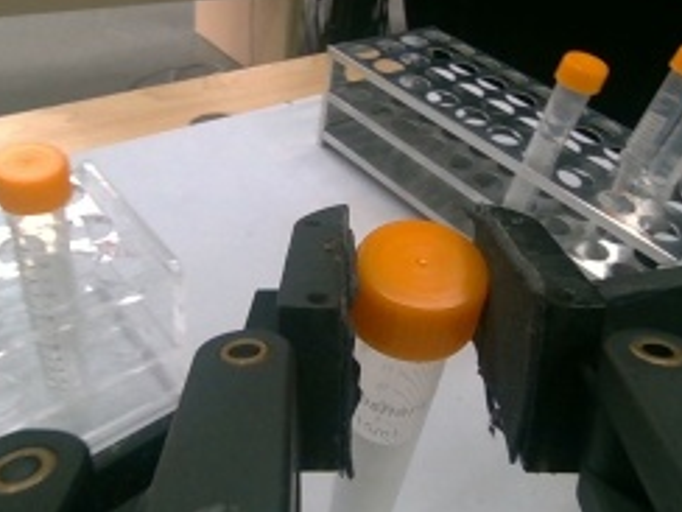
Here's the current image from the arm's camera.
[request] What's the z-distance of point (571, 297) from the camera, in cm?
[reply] 7.8 cm
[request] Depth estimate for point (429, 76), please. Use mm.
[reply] 374 mm
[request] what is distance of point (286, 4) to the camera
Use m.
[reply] 1.711 m
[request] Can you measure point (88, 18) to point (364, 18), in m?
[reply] 1.259 m
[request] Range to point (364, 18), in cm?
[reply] 148.3 cm
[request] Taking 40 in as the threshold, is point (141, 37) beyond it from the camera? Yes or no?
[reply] yes
